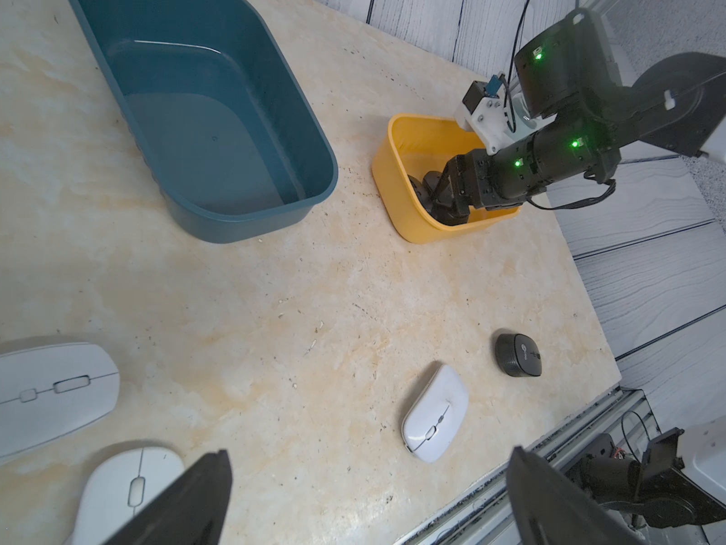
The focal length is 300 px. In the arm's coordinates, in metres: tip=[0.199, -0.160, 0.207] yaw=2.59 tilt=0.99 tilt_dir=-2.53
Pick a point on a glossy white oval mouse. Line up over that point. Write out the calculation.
Glossy white oval mouse: pixel (136, 473)
Going straight down, the gripper lands at: (238, 439)
Gap right in the image ≈ -0.064 m
Gap up in the image ≈ -0.017 m
Image right, in the arm's axes = (cos(yaw), sin(yaw)) = (cos(2.59), sin(2.59)) = (-0.852, 0.524)
Image up, in the arm's axes = (-sin(yaw), cos(yaw)) = (-0.524, -0.852)
Move = gap right × image right + gap up × image up = -0.064 × (-0.852, 0.524) + (-0.017) × (-0.524, -0.852) = (0.063, -0.019) m
New position = tip + move = (0.199, -0.160) + (0.063, -0.019) = (0.262, -0.179) m
Length of the move = √(0.063² + (-0.019)²) = 0.066 m
Lined up before moving (within 0.02 m)? 0.066 ≥ 0.02, so no
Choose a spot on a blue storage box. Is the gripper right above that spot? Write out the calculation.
Blue storage box: pixel (224, 127)
Going straight down, the gripper lands at: (238, 439)
Gap right in the image ≈ -0.056 m
Gap up in the image ≈ 0.284 m
Image right, in the arm's axes = (cos(yaw), sin(yaw)) = (cos(2.59), sin(2.59)) = (-0.852, 0.524)
Image up, in the arm's axes = (-sin(yaw), cos(yaw)) = (-0.524, -0.852)
Move = gap right × image right + gap up × image up = -0.056 × (-0.852, 0.524) + 0.284 × (-0.524, -0.852) = (-0.101, -0.271) m
New position = tip + move = (0.199, -0.160) + (-0.101, -0.271) = (0.098, -0.431) m
Length of the move = √((-0.101)² + (-0.271)²) = 0.289 m
Lined up (within 0.02 m)? 0.289 ≥ 0.02, so no
